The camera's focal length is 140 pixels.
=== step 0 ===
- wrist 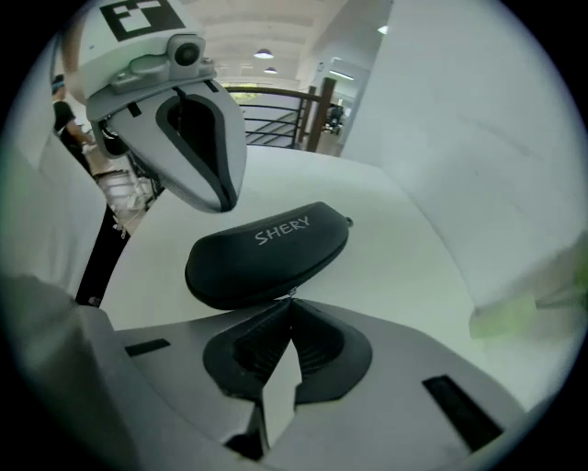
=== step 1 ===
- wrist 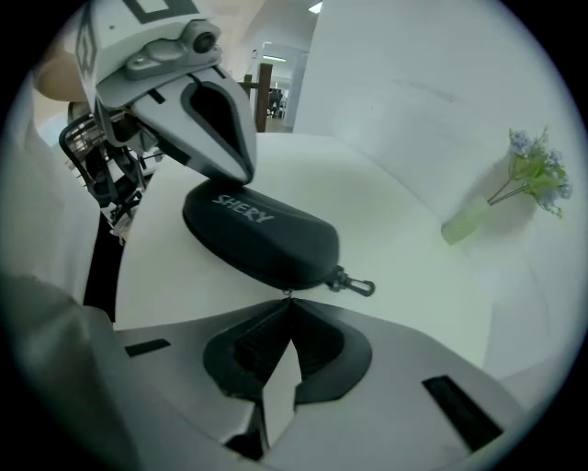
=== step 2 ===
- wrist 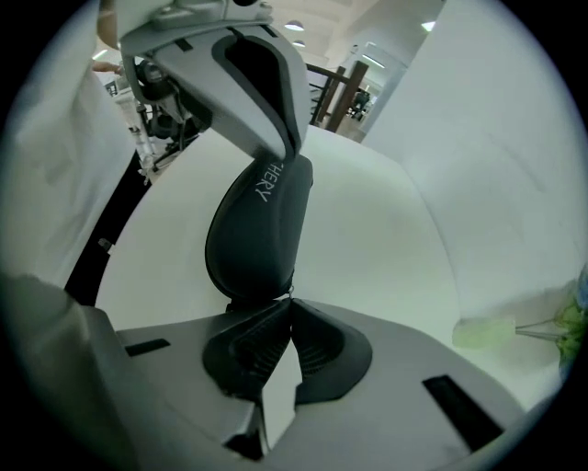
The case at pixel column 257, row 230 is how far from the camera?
Seen from the camera, the case at pixel column 257, row 230 lies at a depth of 9.9 centimeters.

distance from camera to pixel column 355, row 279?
The scene depth at pixel column 355, row 279 is 15.5 centimeters.

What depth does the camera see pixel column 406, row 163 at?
In this image, the depth of pixel column 406, row 163 is roughly 40.4 centimeters.

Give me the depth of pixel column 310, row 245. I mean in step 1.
Pixel column 310, row 245 is at a depth of 9.8 centimeters.

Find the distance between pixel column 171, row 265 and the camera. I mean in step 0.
Pixel column 171, row 265 sits 12.6 centimeters from the camera.

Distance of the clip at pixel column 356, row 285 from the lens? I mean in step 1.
Looking through the camera, the clip at pixel column 356, row 285 is about 13.9 centimeters away.

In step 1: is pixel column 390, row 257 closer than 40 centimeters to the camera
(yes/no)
Yes

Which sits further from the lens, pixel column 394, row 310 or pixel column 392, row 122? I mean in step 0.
For pixel column 392, row 122 versus pixel column 394, row 310, the deeper object is pixel column 392, row 122.

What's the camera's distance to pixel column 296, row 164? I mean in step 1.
Looking through the camera, pixel column 296, row 164 is about 28.7 centimeters away.

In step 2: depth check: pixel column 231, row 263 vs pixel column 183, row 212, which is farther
Comparing pixel column 183, row 212 and pixel column 231, row 263, the more distant object is pixel column 183, row 212.

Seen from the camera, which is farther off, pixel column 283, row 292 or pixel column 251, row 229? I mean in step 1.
Of pixel column 283, row 292 and pixel column 251, row 229, the camera is farther from pixel column 283, row 292.

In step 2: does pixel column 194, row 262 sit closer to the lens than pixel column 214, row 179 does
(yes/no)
Yes

